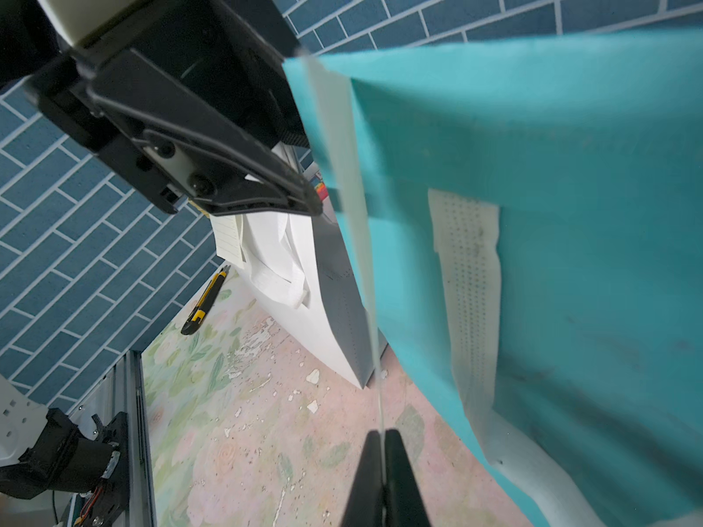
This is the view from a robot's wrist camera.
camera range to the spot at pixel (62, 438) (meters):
0.453
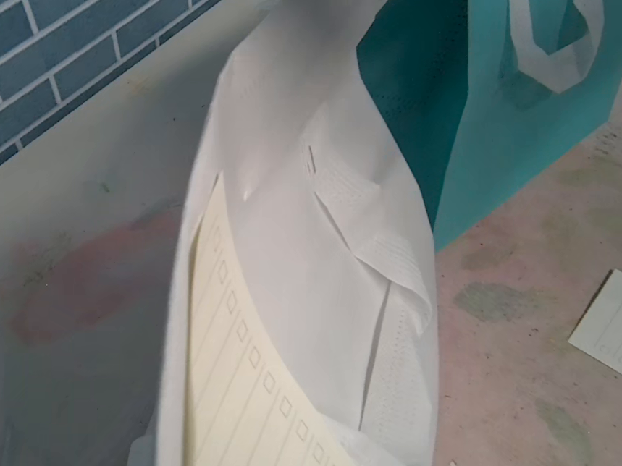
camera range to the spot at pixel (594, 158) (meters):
0.492
